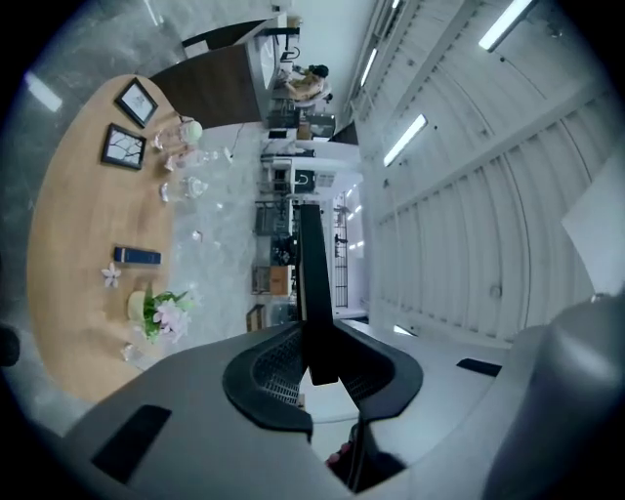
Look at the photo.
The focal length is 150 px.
**distance camera pixel (440,210)
Reply in plain English.**
That's 1.67 m.

**distance camera pixel (244,148)
Reply in plain English.**
That's 2.04 m.

**distance camera pixel (264,264)
Reply in plain English.**
That's 3.06 m.

